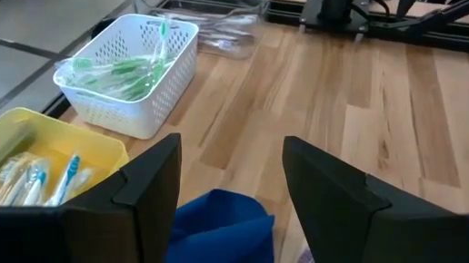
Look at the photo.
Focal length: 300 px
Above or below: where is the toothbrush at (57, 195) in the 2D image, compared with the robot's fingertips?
below

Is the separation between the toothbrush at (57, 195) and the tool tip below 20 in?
yes

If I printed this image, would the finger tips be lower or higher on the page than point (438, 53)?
lower

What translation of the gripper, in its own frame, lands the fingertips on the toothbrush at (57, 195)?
left 6.9 in / down 5.9 in / forward 6.7 in

